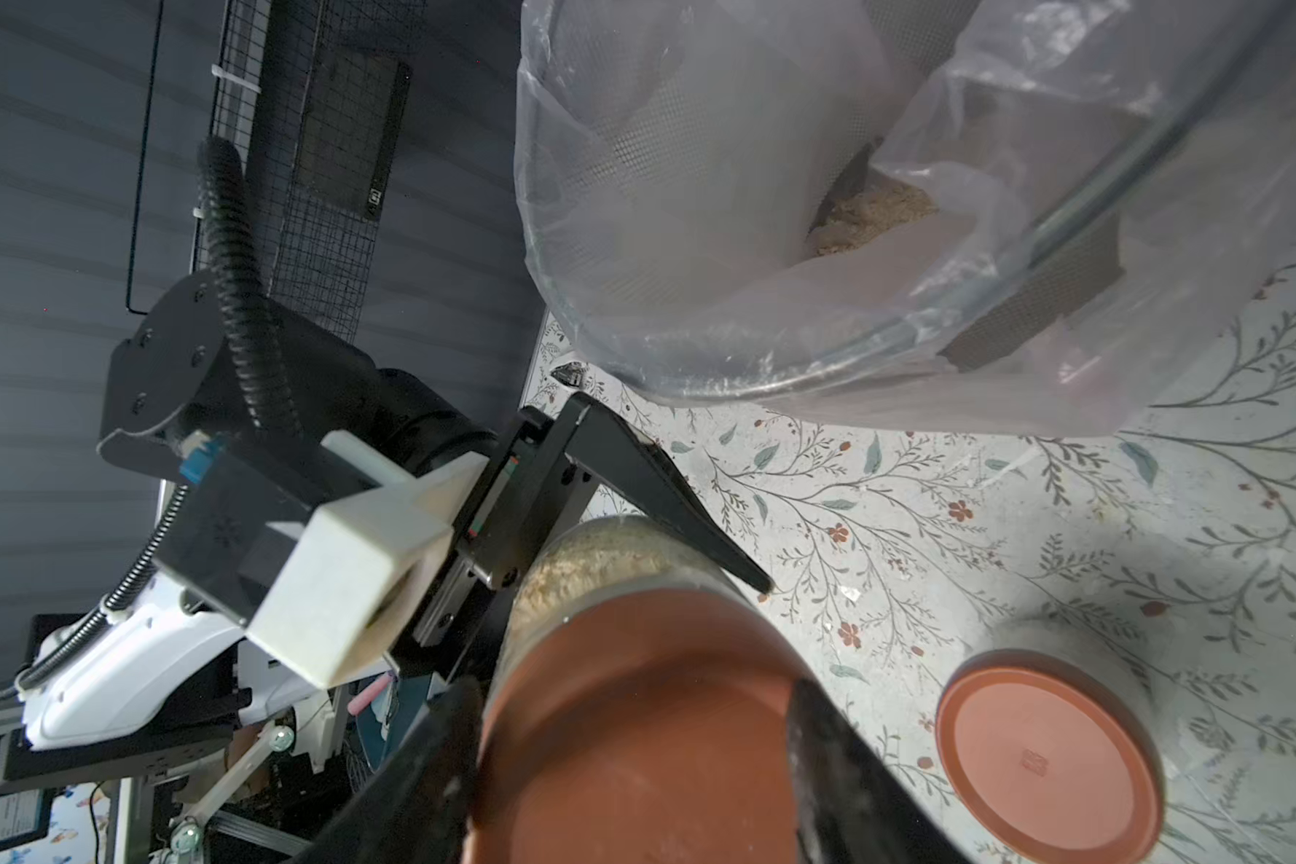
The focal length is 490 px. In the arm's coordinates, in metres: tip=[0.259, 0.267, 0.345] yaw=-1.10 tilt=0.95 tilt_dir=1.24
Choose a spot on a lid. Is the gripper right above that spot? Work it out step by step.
Lid: pixel (1047, 754)
Spot straight below the gripper: (642, 708)
Gap right in the picture ≈ 0.036 m
Gap up in the picture ≈ -0.064 m
Picture right, in the arm's axes = (cos(yaw), sin(yaw)) = (cos(-1.10), sin(-1.10)) = (0.454, -0.891)
Picture up, in the arm's axes = (-sin(yaw), cos(yaw)) = (0.891, 0.454)
Move = gap right × picture right + gap up × picture up = 0.036 × (0.454, -0.891) + (-0.064) × (0.891, 0.454) = (-0.041, -0.061) m
Goal = tip + move = (0.259, 0.267) + (-0.041, -0.061) = (0.218, 0.206) m
Distance to move = √((-0.041)² + (-0.061)²) = 0.073 m
Lined up (within 0.02 m)? 0.073 ≥ 0.02, so no
